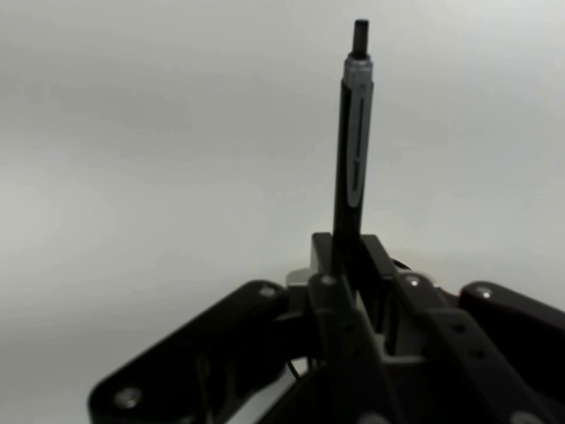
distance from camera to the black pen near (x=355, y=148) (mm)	143
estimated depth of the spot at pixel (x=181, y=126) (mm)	346
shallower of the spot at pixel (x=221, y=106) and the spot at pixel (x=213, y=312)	spot at pixel (x=213, y=312)
